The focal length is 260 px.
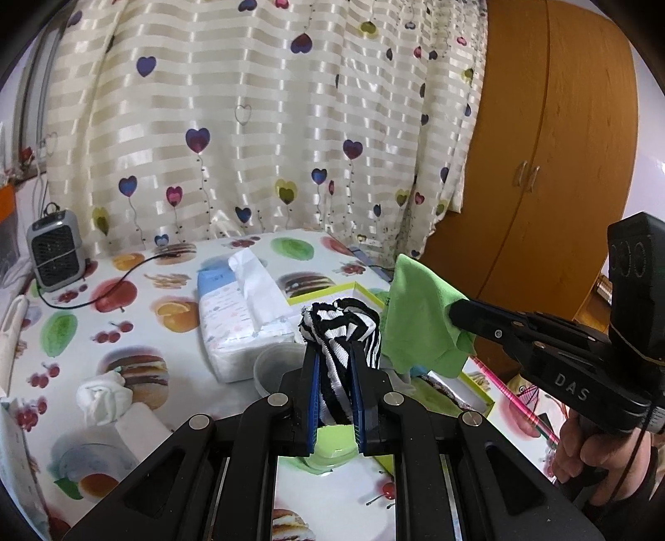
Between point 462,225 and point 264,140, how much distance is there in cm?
81.1

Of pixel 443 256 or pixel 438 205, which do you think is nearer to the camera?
pixel 438 205

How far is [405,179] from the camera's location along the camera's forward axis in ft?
2.922

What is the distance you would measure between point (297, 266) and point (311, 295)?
0.132 m

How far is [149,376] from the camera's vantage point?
0.222m

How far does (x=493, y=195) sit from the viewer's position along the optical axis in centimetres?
79.7

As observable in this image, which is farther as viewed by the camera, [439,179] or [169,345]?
[439,179]

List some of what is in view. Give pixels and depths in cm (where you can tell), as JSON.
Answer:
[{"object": "tissue pack", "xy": [237, 321], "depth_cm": 23.9}, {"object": "curtain", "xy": [258, 120], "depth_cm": 50.8}, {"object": "wardrobe", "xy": [553, 137]}, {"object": "table", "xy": [137, 316], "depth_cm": 28.7}]

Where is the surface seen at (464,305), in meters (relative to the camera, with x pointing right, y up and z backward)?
(0.085, -0.015, -0.150)

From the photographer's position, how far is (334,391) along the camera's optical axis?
0.335 feet

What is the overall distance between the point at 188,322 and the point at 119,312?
121 millimetres

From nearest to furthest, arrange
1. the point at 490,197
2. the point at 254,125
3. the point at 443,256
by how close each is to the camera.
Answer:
the point at 254,125 < the point at 490,197 < the point at 443,256

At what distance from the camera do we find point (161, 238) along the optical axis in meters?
0.505

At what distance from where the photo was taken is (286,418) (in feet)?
0.242

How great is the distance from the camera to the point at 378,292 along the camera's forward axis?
1.493 feet

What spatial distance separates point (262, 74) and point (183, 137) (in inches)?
9.29

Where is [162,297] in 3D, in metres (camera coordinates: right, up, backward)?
(-0.261, -0.023, -0.332)

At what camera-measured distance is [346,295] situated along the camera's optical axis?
1.348 ft
